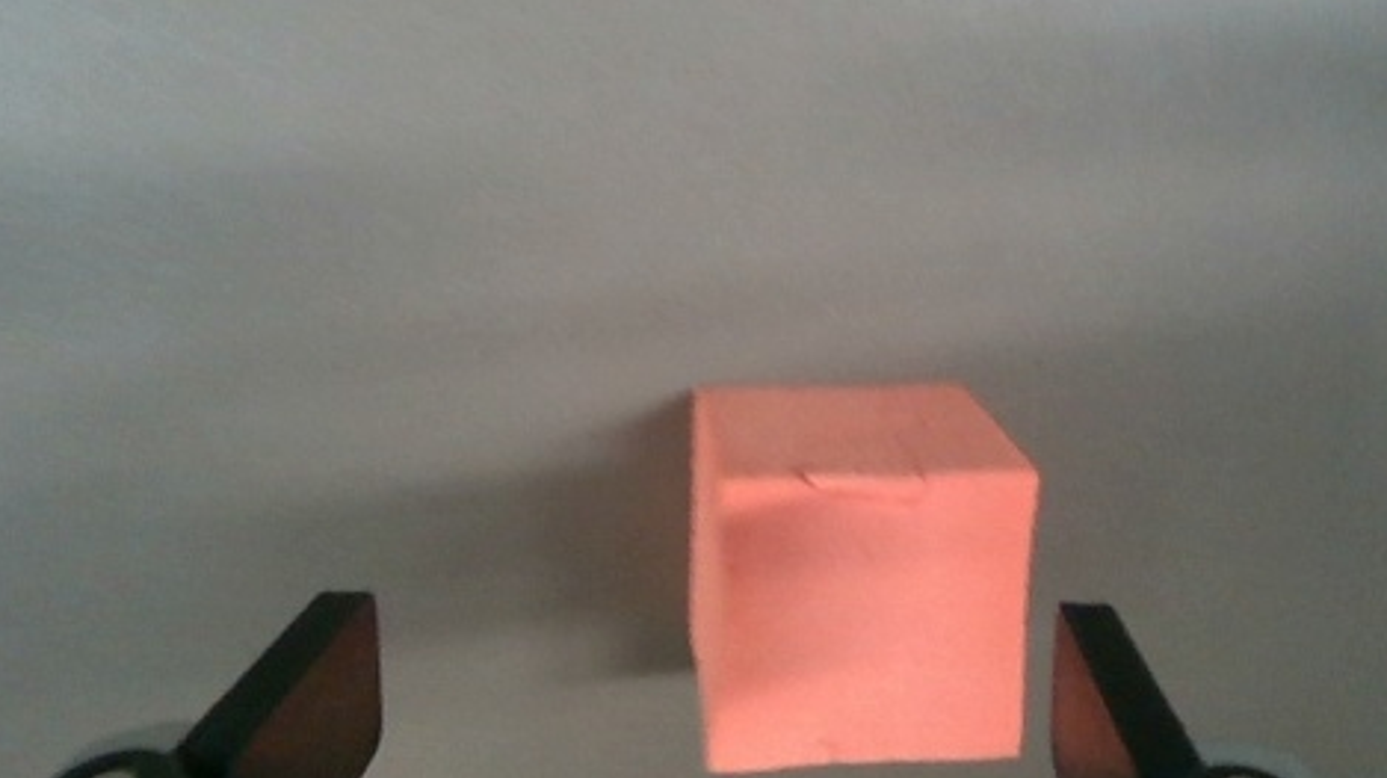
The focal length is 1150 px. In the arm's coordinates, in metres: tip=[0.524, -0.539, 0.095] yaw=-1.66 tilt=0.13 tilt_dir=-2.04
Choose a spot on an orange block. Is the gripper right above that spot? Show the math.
Orange block: at (859, 572)
Spot straight below the gripper: (698, 510)
Error right in the image ≈ 0.029 m
Error up in the image ≈ -0.006 m
Image right, in the arm's axes = (cos(yaw), sin(yaw)) = (cos(-1.66), sin(-1.66)) = (-0.089, -0.996)
Image up, in the arm's axes = (-sin(yaw), cos(yaw)) = (0.996, -0.089)
Move = error right × image right + error up × image up = 0.029 × (-0.089, -0.996) + (-0.006) × (0.996, -0.089) = (-0.009, -0.028) m
Goal = tip + move = (0.524, -0.539) + (-0.009, -0.028) = (0.515, -0.567) m
Length of the move = √((-0.009)² + (-0.028)²) = 0.029 m
Lined up (within 0.02 m)? 0.029 ≥ 0.02, so no
